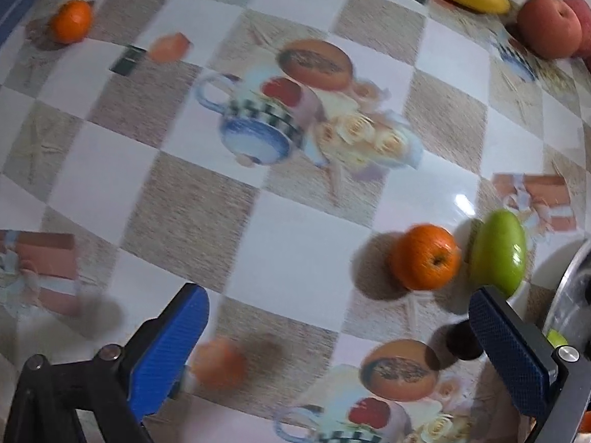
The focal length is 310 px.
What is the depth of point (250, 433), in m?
0.133
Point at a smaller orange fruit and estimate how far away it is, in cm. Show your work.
Location: (426, 257)
Edge pixels: (401, 282), (450, 233)
Apparent size = sqrt((450 - 401)**2 + (282 - 233)**2) = 69 px
True size ~ 3.7 cm
Depth = focal length * true size / apparent size = 310 * 3.7 / 69 = 16.6 cm
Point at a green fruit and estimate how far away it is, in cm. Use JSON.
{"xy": [499, 248], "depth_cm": 16.1}
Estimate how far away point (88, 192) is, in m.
0.147
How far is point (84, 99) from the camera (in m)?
0.157
